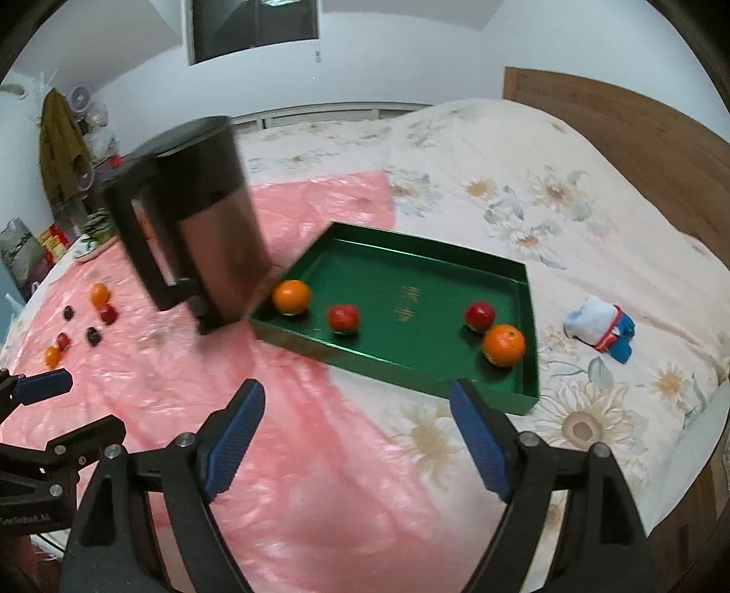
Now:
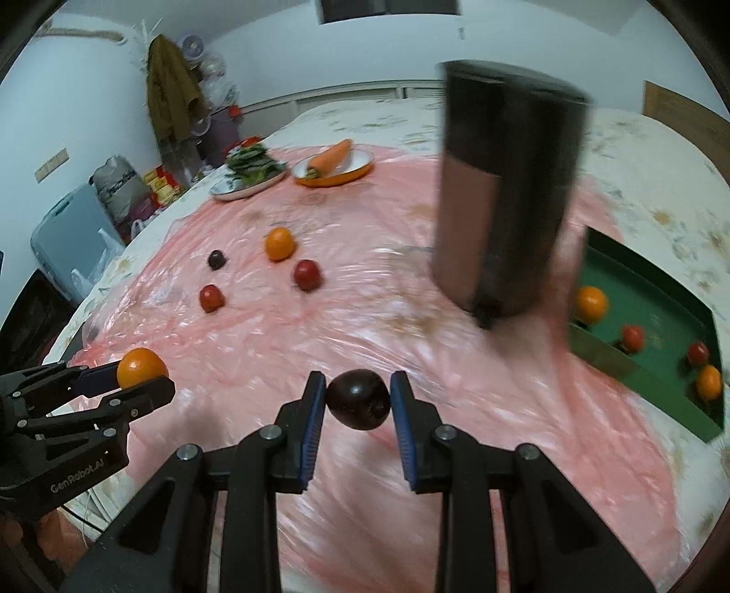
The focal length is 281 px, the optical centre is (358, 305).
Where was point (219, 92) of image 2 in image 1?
[101, 143]
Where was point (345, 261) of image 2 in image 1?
[135, 300]
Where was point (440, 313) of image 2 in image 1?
[173, 329]
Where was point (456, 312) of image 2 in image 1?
[186, 325]
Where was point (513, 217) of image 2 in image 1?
[172, 249]
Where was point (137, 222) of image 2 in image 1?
[35, 284]
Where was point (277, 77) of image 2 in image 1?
[151, 124]
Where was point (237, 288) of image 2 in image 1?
[76, 331]
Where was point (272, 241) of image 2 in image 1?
[94, 294]
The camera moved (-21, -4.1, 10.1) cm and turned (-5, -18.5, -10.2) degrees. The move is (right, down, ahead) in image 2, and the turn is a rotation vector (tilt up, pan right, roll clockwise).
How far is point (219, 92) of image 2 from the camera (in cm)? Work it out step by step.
Match in image 1: (101, 143)
Lens distortion: too large to triangulate
Estimated depth ≈ 146.6 cm
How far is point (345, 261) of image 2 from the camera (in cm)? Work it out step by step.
Match in image 1: (135, 300)
Lens distortion: too large to triangulate
Estimated depth ≈ 32.8 cm
